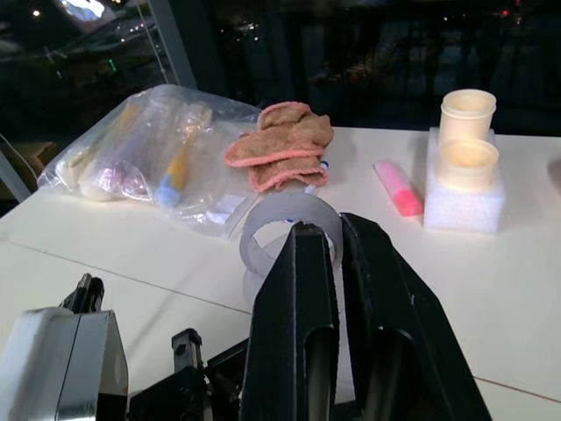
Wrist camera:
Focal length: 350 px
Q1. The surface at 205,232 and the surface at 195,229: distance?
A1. Around 18 mm, point to point.

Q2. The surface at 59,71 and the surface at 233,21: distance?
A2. Around 576 mm, point to point.

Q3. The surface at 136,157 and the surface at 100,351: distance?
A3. Around 491 mm, point to point.

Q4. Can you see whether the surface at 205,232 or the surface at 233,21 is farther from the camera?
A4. That's the surface at 233,21.

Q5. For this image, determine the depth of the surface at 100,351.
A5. I'd say 104 mm.

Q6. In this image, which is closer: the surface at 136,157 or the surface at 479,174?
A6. That's the surface at 479,174.

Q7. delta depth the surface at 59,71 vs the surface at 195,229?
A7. Approximately 612 mm.

